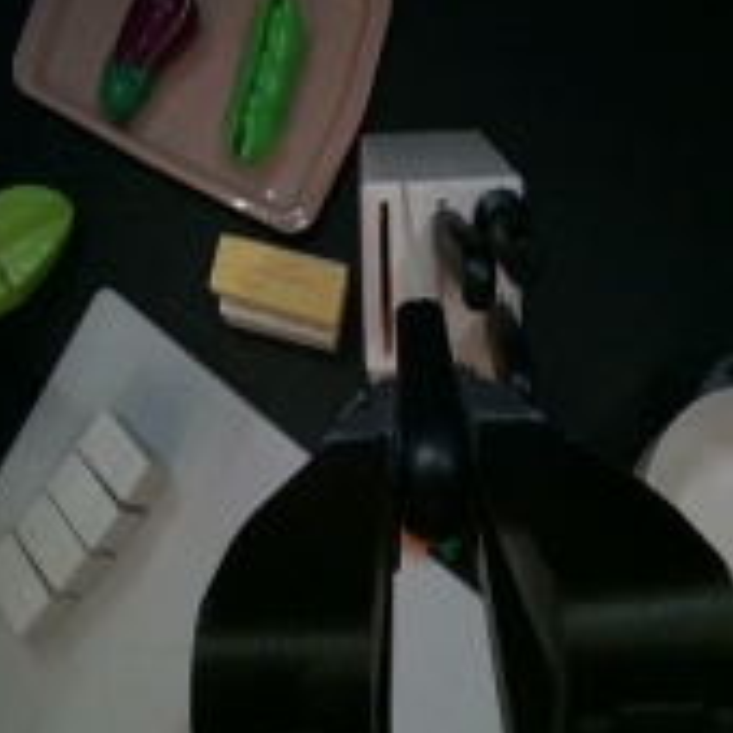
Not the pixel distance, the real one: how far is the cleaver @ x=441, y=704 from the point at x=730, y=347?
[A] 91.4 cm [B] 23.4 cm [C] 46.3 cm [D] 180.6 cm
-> B
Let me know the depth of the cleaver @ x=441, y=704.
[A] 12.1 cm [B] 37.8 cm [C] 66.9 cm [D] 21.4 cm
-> B
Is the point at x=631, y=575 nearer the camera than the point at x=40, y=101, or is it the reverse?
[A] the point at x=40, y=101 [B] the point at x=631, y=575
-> B
